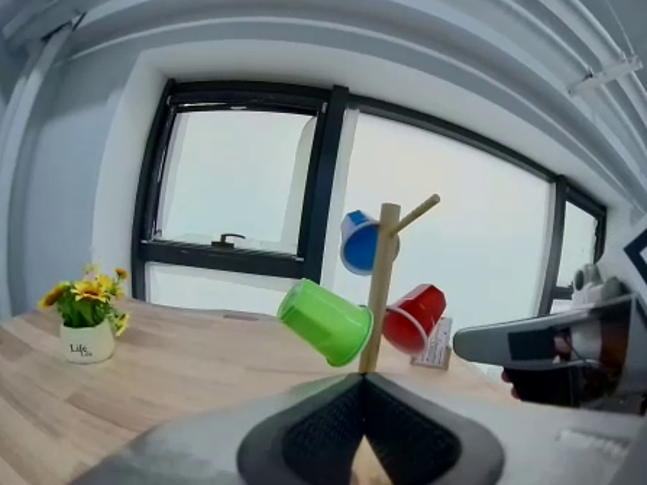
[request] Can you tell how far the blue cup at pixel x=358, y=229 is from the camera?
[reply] It's 0.246 meters away.
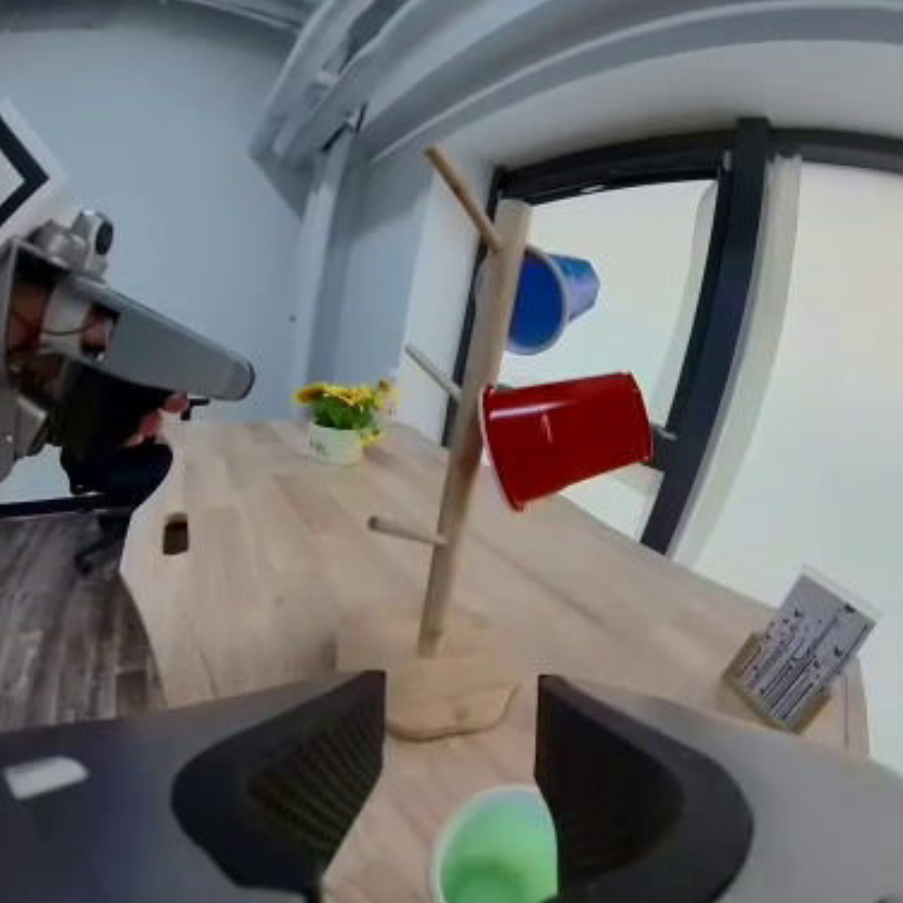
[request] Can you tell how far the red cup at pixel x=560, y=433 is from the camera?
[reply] It's 0.169 meters away.
